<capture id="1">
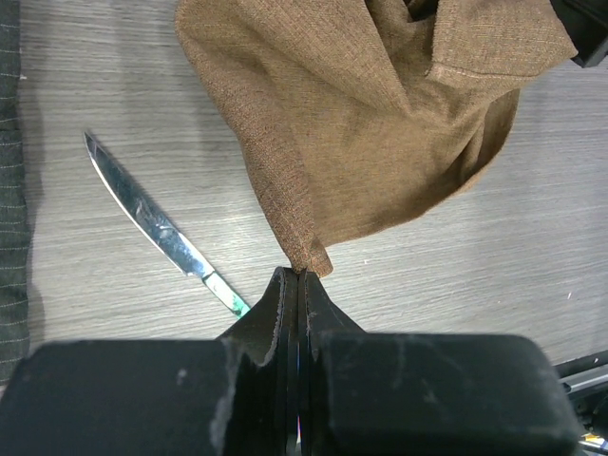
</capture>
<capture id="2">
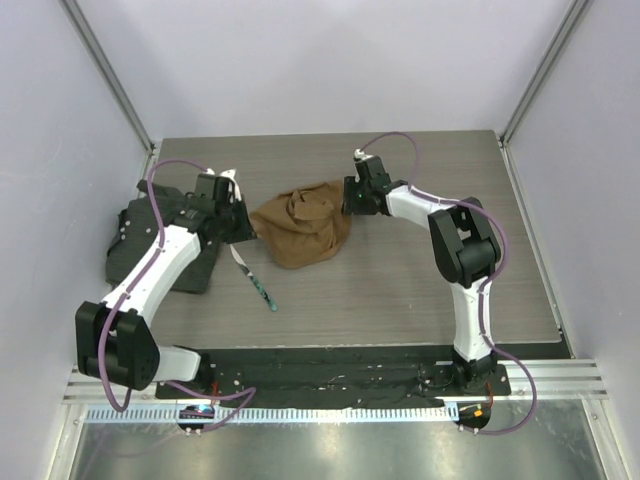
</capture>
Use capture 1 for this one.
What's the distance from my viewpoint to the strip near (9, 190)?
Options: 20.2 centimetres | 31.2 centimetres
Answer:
20.2 centimetres
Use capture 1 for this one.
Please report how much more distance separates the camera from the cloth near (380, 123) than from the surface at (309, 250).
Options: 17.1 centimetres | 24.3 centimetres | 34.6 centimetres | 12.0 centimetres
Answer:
12.0 centimetres
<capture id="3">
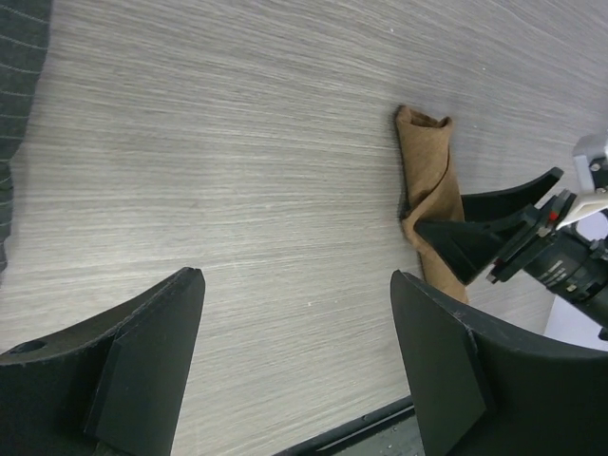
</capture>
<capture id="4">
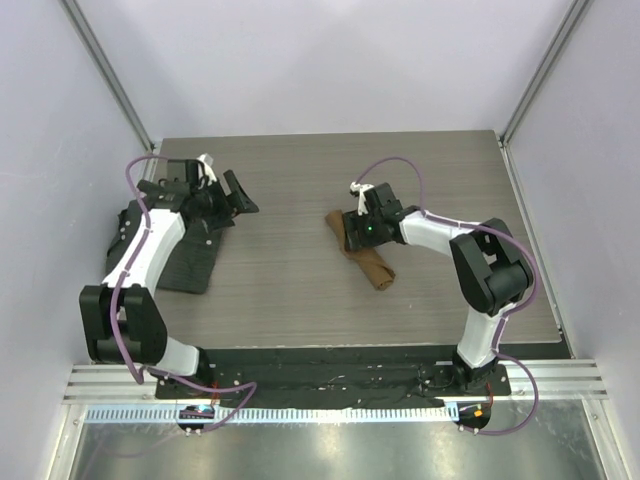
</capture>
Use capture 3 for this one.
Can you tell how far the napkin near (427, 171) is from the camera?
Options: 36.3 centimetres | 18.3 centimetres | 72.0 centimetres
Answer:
36.3 centimetres
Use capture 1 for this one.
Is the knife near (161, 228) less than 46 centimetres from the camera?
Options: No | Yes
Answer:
Yes
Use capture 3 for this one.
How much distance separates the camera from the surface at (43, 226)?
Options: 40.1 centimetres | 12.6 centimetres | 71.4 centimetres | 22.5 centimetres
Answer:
22.5 centimetres
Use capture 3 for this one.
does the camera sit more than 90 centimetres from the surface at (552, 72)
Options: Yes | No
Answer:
No
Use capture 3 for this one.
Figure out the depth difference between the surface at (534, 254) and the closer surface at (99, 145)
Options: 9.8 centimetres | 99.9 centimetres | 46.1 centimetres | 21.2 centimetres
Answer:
9.8 centimetres
